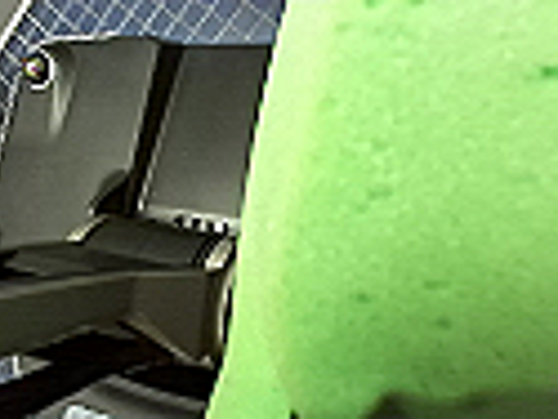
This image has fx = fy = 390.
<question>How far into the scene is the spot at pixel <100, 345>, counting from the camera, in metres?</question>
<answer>0.266 metres</answer>
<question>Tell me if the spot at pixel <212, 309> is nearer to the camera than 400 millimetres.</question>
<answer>yes</answer>
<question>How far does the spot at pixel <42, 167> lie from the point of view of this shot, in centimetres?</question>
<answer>52.1 centimetres</answer>
